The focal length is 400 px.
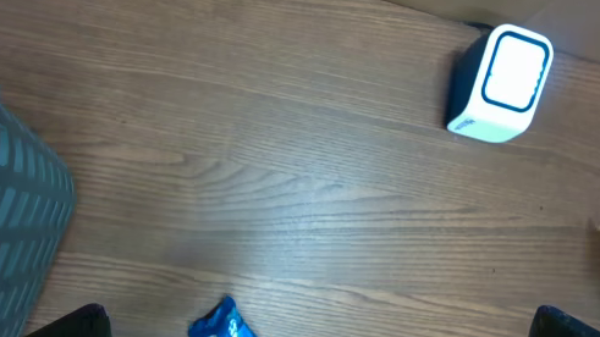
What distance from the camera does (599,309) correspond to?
52.3 cm

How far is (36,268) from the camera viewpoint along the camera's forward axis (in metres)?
0.350

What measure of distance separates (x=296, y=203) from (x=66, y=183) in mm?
234

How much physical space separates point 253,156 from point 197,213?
0.295 feet

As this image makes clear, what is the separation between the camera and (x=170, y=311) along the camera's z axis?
42.4cm

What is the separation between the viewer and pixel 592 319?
518 millimetres

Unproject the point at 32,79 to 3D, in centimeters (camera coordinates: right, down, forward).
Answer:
(-28.5, -9.4, 43.5)

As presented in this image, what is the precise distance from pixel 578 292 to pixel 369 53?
43.4 cm

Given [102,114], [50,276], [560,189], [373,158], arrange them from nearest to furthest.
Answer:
[50,276]
[102,114]
[373,158]
[560,189]

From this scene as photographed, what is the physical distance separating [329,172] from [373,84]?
129 millimetres

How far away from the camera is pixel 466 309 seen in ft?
1.594

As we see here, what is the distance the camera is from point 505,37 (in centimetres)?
45.1

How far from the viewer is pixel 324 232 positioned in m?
0.467

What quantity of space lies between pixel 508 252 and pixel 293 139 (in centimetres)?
32.0

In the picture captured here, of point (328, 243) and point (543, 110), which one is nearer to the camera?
point (328, 243)

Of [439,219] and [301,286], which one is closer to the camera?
[301,286]

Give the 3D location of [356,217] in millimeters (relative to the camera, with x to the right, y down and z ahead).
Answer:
(68, 60, 477)

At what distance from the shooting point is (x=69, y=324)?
0.262 ft

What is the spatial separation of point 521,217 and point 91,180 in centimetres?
53.2

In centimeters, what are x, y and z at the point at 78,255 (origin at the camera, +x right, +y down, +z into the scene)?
(-23.1, 9.2, 41.6)

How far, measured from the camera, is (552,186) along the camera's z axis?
0.536m

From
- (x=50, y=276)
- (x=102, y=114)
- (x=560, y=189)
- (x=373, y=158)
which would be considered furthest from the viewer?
(x=560, y=189)

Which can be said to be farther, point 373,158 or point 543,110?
point 543,110
